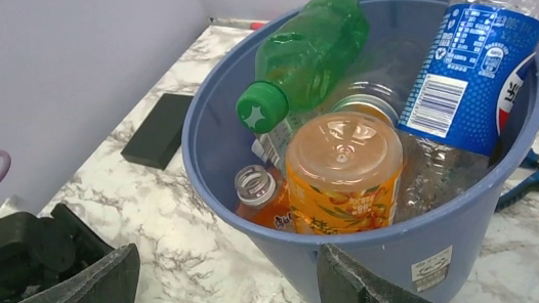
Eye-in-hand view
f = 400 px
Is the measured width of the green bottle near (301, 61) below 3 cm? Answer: nope
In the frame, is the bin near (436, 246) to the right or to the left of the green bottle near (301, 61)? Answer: right
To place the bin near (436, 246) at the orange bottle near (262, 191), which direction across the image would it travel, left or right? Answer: left
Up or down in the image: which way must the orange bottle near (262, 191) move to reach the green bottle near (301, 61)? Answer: up
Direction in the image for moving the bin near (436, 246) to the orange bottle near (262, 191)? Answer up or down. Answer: up
